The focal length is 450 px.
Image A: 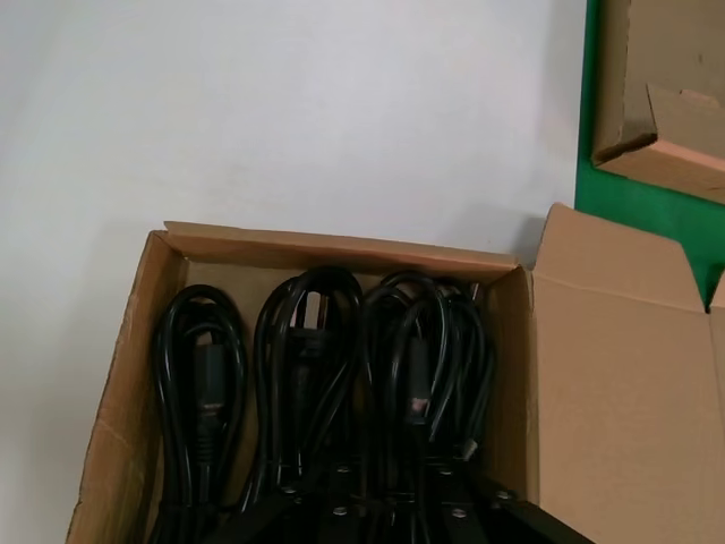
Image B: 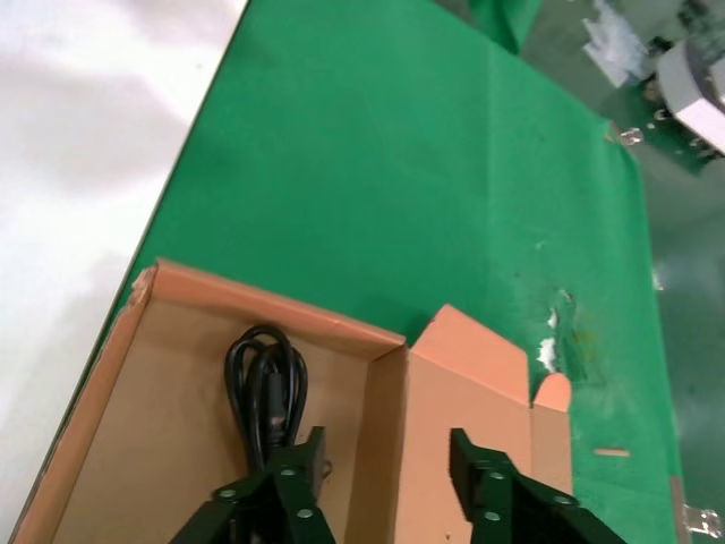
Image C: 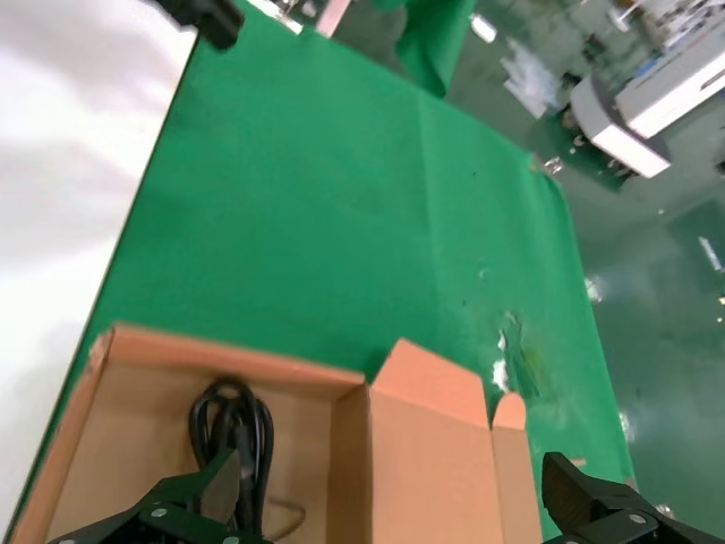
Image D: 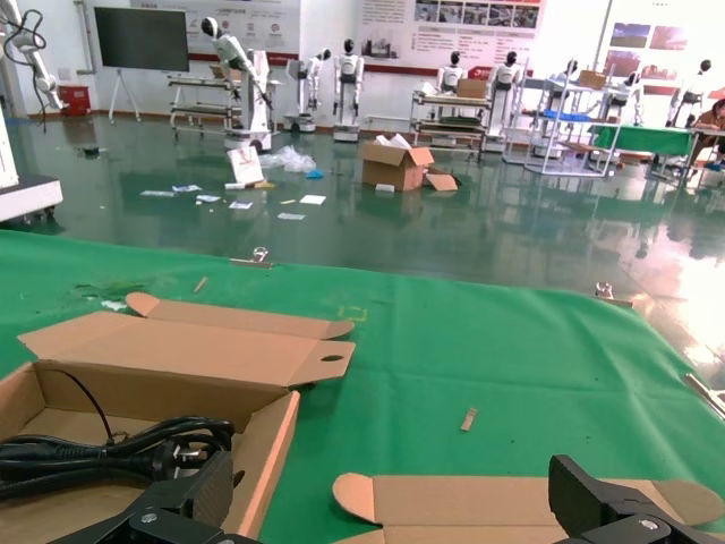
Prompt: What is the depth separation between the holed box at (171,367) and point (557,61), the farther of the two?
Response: About 493.5 cm

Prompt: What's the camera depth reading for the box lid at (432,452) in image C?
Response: About 36.0 cm

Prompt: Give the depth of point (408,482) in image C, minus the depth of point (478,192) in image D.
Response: -402.5 cm

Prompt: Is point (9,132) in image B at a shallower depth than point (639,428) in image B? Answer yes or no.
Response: Yes

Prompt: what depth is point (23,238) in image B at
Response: About 26.7 cm

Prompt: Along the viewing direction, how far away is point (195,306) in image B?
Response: About 30.4 cm

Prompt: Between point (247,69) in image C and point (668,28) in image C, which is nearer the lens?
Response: Point (247,69) in image C

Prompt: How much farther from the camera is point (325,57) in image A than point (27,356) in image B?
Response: 3.8 cm

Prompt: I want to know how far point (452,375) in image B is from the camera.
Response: About 34.8 cm

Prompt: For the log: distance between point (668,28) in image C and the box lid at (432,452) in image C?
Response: About 536.7 cm

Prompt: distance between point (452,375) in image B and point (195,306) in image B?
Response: About 19.8 cm

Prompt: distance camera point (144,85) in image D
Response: About 591.2 cm

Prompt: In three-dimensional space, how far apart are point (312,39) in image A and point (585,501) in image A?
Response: About 31.4 cm

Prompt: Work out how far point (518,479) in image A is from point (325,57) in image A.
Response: About 27.2 cm

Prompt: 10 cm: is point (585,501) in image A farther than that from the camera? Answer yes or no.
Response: Yes

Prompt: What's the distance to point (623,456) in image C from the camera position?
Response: About 53.0 cm

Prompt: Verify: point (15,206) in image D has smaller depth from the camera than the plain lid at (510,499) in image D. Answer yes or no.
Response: No

